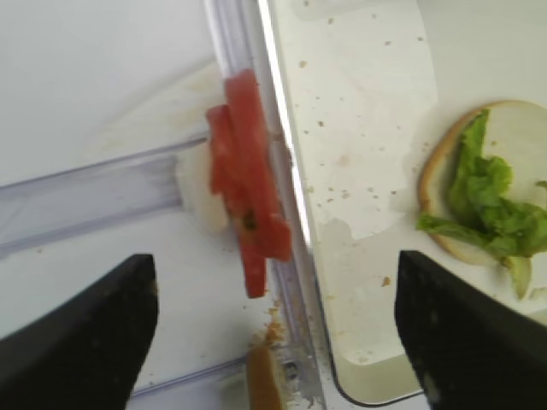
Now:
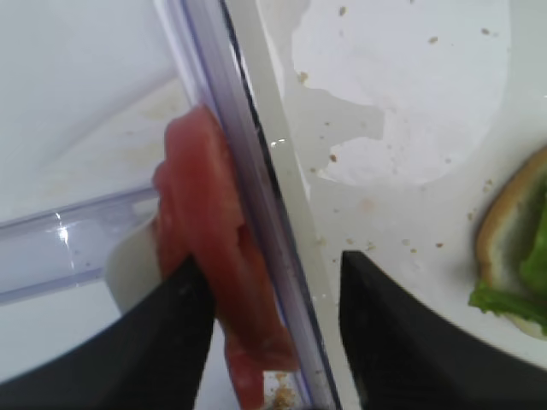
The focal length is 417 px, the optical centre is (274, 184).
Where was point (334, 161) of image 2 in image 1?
[321, 126]
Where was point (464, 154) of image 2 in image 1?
[409, 123]
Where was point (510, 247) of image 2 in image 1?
[442, 186]
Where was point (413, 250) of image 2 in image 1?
[375, 196]
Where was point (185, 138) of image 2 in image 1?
[242, 83]
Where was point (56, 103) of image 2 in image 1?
[124, 75]
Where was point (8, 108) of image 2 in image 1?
[87, 77]
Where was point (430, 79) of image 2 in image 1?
[385, 69]
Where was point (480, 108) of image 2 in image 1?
[418, 91]
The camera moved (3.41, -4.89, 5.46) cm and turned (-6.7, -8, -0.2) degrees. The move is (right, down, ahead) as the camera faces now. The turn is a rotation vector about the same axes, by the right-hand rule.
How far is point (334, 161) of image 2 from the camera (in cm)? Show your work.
Match in image 1: (321, 126)
Lens distortion: small
With the camera's turn undone = (321, 126) rotated by (6.7, 8, 0.2) degrees = (384, 73)
Parallax in y = 73 - 161 = -88 px
Pixels from centre = 73 - 184 = -111 px
Depth = (focal length * move down - pixels from centre * move ahead) / parallax = (417 * (-4.89) - (-111) * 5.46) / (-88) = (-2039.13 - (-606.06)) / (-88) = -1433.07 / (-88) = 16.3 cm
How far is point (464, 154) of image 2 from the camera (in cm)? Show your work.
Match in image 1: (409, 123)
Lens distortion: small
With the camera's turn undone = (409, 123) rotated by (6.7, 8, 0.2) degrees = (482, 67)
Parallax in y = 67 - 154 = -87 px
Pixels from centre = 67 - 184 = -117 px
Depth = (focal length * move down - pixels from centre * move ahead) / parallax = (417 * (-4.89) - (-117) * 5.46) / (-87) = (-2039.13 - (-638.82)) / (-87) = -1400.31 / (-87) = 16.1 cm
